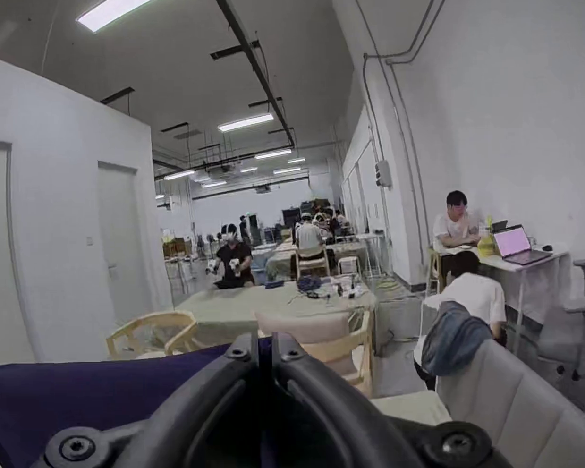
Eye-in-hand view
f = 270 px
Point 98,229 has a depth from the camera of 8.2 feet.
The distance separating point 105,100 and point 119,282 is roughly 18.8 feet.
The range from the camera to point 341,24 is 13.0 feet.
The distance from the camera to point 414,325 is 8.1 feet.
